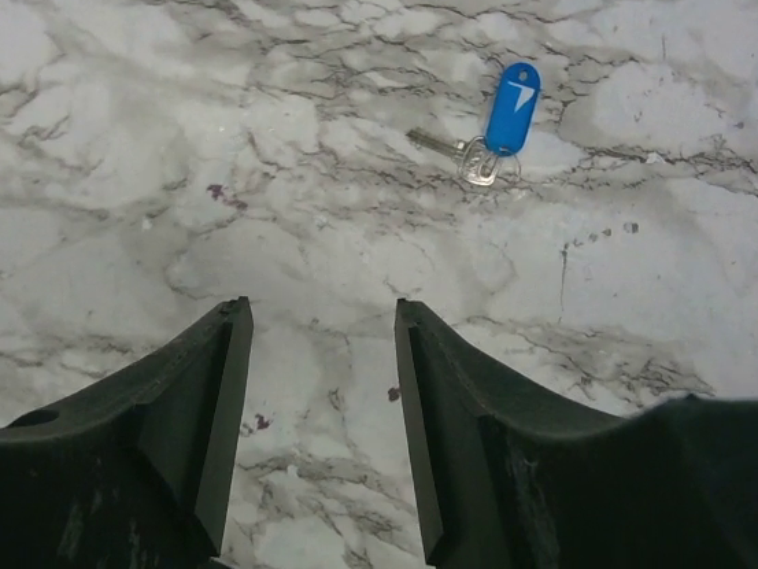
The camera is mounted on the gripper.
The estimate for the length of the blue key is 5cm.
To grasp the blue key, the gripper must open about 2cm.
